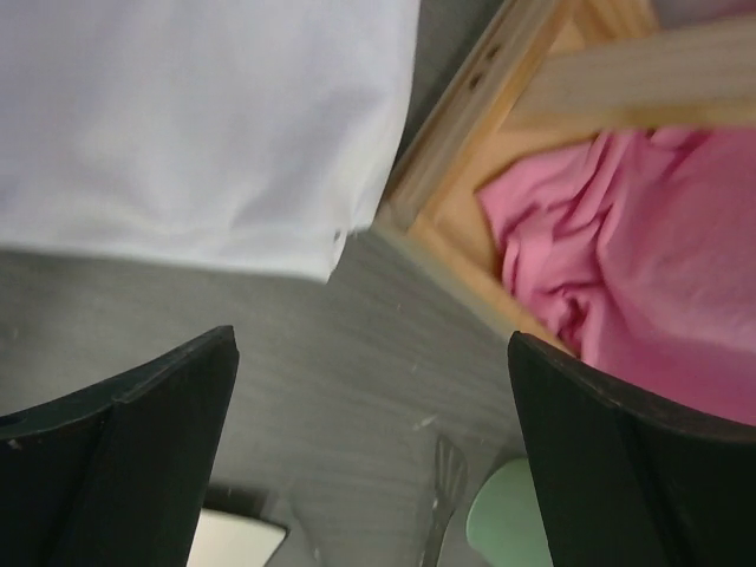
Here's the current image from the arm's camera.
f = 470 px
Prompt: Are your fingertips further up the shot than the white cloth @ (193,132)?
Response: no

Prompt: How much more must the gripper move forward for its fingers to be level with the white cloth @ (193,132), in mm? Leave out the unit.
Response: 109

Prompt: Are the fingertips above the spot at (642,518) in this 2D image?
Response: yes

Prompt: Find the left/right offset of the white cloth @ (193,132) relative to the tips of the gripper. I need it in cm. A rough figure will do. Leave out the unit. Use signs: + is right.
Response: -8

